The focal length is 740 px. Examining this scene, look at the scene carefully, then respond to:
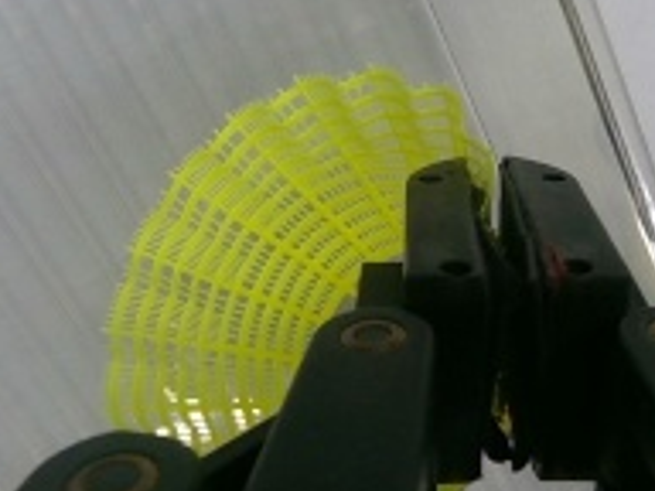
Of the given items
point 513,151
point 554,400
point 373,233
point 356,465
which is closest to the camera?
point 356,465

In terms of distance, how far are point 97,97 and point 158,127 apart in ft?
0.040

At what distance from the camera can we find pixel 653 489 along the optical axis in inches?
2.69

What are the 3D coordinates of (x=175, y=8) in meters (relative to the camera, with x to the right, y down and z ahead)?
(-0.028, -0.044, 0.146)

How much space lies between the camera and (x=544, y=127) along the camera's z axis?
15.3cm

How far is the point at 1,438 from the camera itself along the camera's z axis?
0.164m

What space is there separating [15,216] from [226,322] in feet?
0.158

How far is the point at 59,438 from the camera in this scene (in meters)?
0.164

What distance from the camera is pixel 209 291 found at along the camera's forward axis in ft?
0.454

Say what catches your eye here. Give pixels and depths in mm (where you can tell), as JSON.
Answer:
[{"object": "mesh skirt", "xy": [237, 271]}, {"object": "box wall", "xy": [595, 80], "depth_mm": 151}]

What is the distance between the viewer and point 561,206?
9.7 cm

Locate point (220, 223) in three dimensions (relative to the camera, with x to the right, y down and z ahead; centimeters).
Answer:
(-1.9, -0.4, 13.8)

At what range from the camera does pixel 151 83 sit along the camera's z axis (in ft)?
0.488

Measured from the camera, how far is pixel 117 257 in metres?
0.156

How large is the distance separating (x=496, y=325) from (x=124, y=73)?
0.310 ft

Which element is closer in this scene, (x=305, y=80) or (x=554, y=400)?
(x=554, y=400)

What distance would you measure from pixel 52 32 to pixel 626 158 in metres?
0.117

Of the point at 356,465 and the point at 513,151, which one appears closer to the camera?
the point at 356,465
